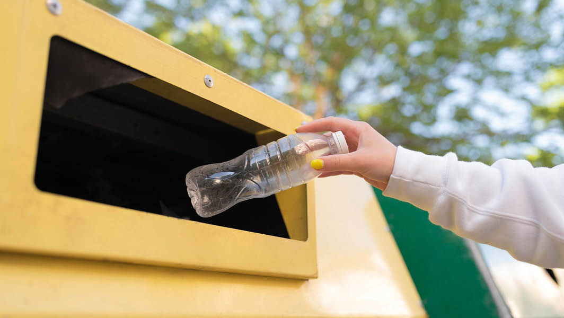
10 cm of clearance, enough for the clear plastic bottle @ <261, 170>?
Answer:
Yep
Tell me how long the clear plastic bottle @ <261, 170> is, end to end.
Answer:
19.5 cm
